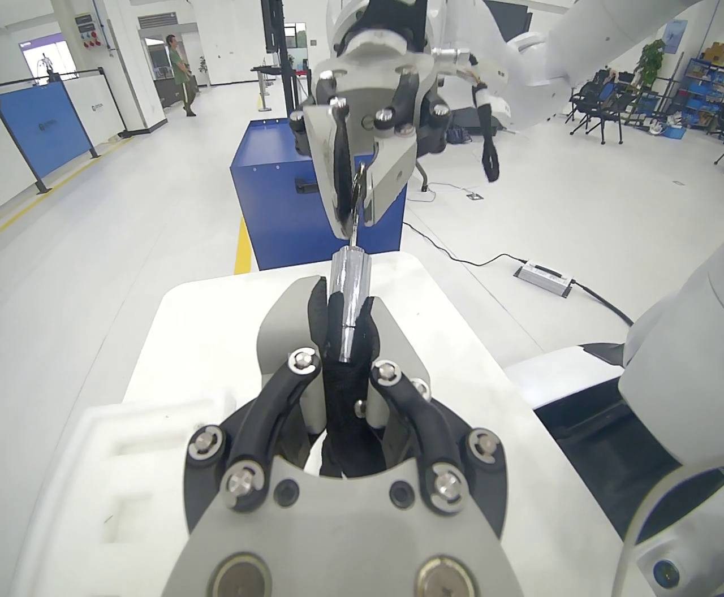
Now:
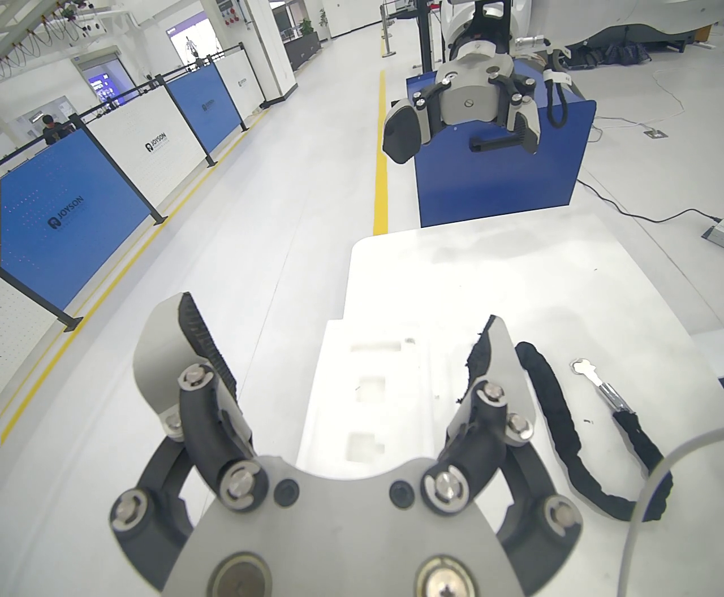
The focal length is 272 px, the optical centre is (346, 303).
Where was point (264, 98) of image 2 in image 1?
[125, 127]
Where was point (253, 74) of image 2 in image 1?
[112, 101]
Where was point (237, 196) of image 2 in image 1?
[69, 230]
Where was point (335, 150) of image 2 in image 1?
[199, 188]
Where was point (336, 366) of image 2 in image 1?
[85, 481]
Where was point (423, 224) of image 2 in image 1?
[261, 267]
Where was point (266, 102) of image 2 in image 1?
[126, 131]
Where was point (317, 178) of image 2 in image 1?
[174, 215]
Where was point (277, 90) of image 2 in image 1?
[141, 122]
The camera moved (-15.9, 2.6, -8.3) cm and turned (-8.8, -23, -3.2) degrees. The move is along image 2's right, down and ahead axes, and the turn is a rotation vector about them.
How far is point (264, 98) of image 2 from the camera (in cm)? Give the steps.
Same point in image 1: (125, 127)
Lens distortion: too large to triangulate
Depth by eye ≈ 528.8 cm
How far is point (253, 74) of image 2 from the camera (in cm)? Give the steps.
Same point in image 1: (112, 101)
Lens distortion: too large to triangulate
Depth by eye ≈ 491.1 cm
